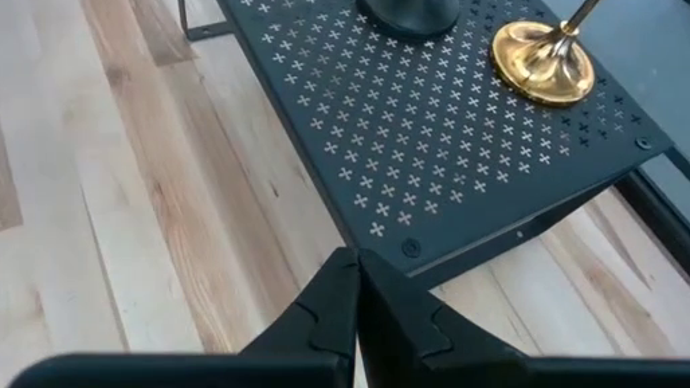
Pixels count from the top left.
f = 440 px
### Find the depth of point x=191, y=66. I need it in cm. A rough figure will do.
About 39 centimeters.

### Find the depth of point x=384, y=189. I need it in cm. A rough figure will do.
About 21 centimeters.

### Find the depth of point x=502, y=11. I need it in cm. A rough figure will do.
About 29 centimeters.

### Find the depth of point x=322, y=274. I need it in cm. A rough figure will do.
About 9 centimeters.

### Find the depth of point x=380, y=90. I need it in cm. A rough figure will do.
About 24 centimeters.

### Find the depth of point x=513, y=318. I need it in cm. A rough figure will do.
About 34 centimeters.

